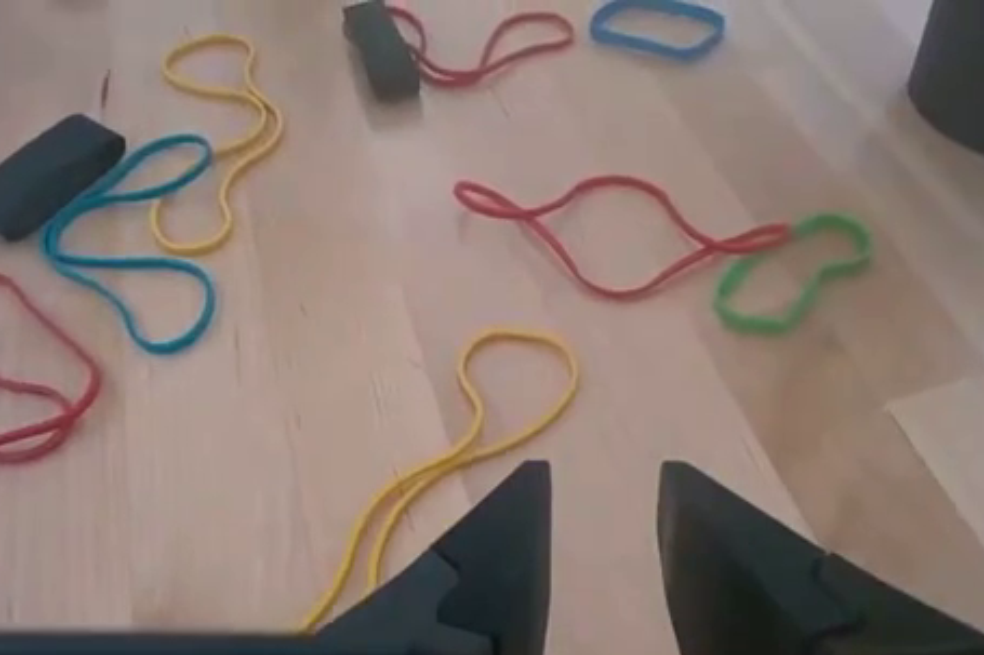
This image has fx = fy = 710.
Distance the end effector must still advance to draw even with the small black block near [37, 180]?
Estimated 16.8 centimeters.
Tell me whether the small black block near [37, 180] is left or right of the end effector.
Looks like left.
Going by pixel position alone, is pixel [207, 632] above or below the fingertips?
Pixel [207, 632] appears below the fingertips in the image.
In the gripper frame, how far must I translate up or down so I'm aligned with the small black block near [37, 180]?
The small black block near [37, 180] is 3.7 centimeters up.
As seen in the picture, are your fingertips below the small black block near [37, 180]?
Yes.
